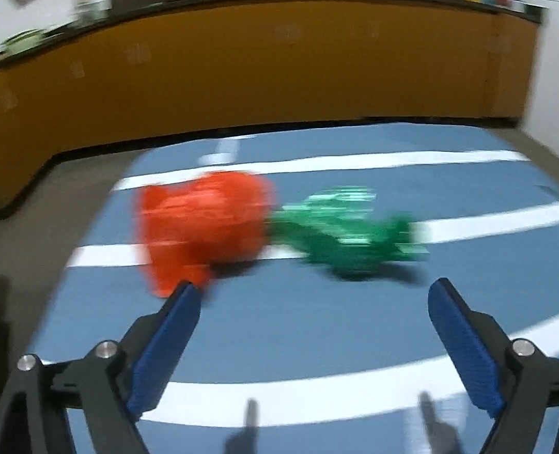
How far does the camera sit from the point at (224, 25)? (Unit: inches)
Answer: 49 in
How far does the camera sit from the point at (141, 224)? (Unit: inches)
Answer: 8 in
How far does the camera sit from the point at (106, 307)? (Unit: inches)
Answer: 9 in
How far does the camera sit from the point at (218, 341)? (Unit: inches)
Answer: 8 in
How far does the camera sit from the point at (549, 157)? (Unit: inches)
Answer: 51 in
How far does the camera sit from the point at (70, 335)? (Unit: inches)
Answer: 8 in
